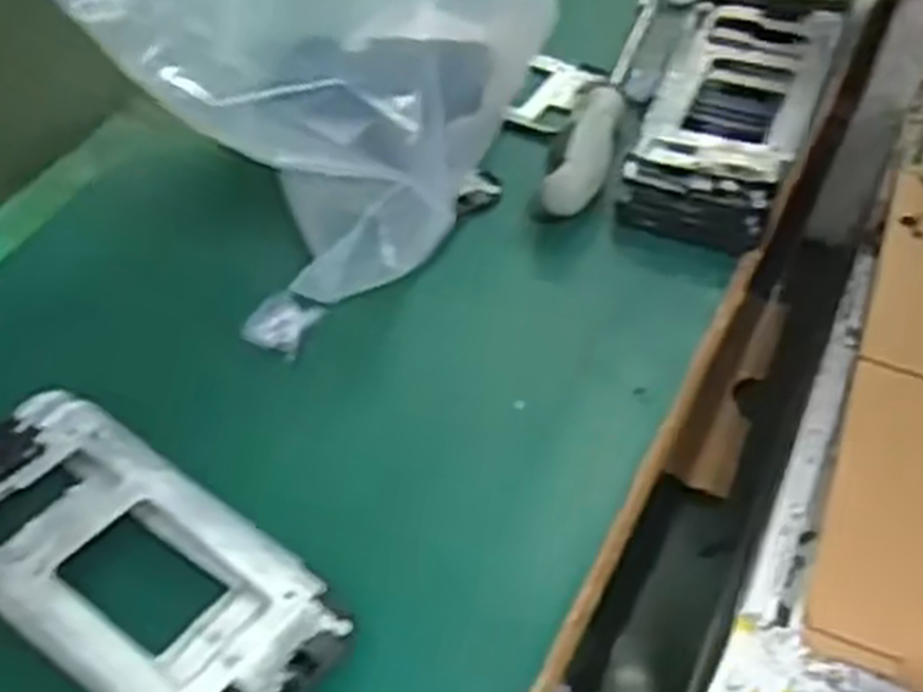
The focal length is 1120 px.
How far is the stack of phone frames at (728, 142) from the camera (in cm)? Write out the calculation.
Edge pixels: (773, 8), (671, 238)
Actual span ~ 13.4 cm
Span in pixels = sqrt((773 - 671)**2 + (238 - 8)**2) = 252 px
Distance = focal length * actual span / span in pixels = 1120 * 13.4 / 252 = 59.6 cm
